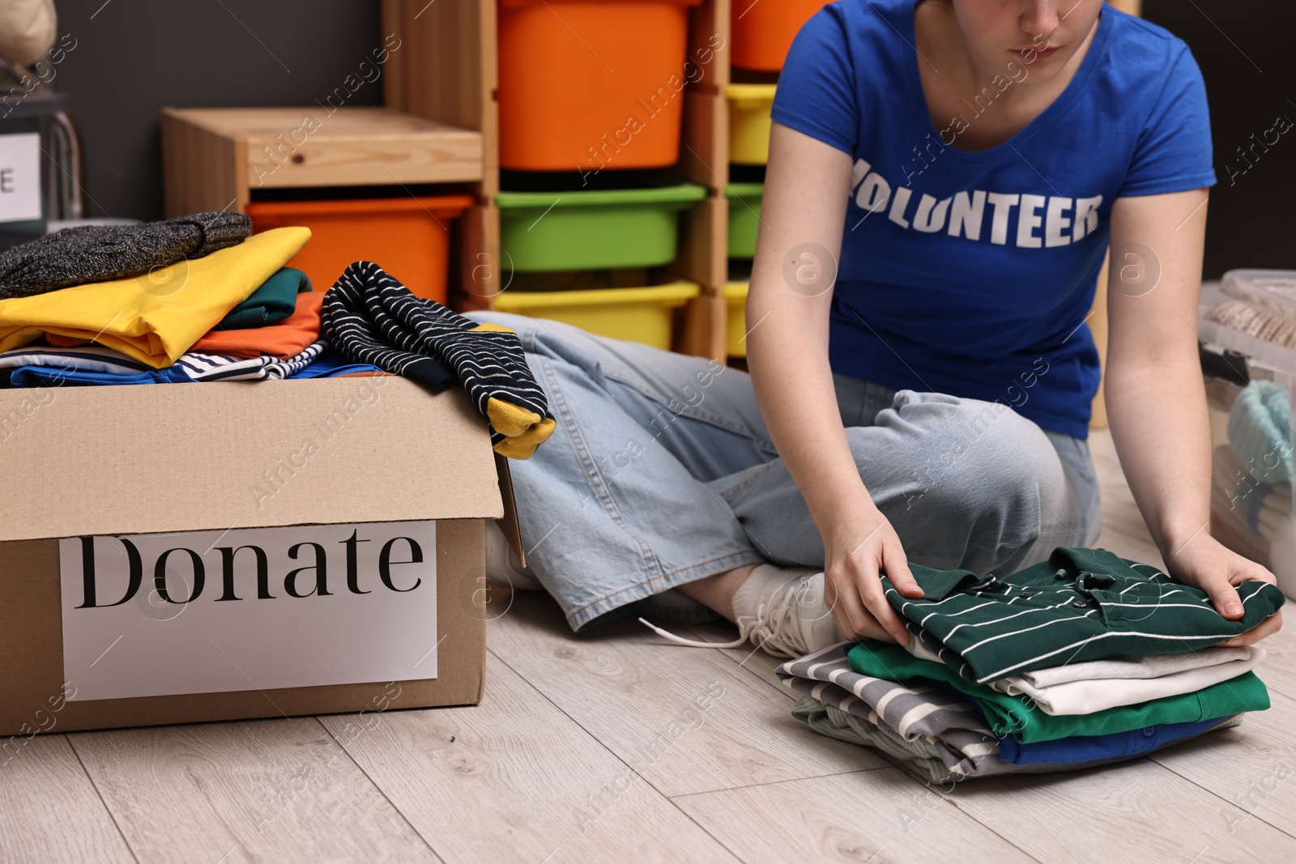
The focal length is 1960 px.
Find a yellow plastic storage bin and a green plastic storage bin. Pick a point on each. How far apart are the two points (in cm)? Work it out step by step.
Yellow plastic storage bin: at (607, 310), depth ~ 276.3 cm
Green plastic storage bin: at (594, 227), depth ~ 270.3 cm
Gap in the image plane ~ 11.2 cm
Depth gap = 276.3 - 270.3 = 6.0 cm
Distance = sqrt(gap in the image plane**2 + depth gap**2) = sqrt(11.2**2 + 6.0**2) = 12.7 cm
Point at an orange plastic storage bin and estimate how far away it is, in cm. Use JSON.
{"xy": [369, 237], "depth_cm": 260.3}
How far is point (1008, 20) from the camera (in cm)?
185.3
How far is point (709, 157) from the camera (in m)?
2.761
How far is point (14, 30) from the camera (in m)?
2.364
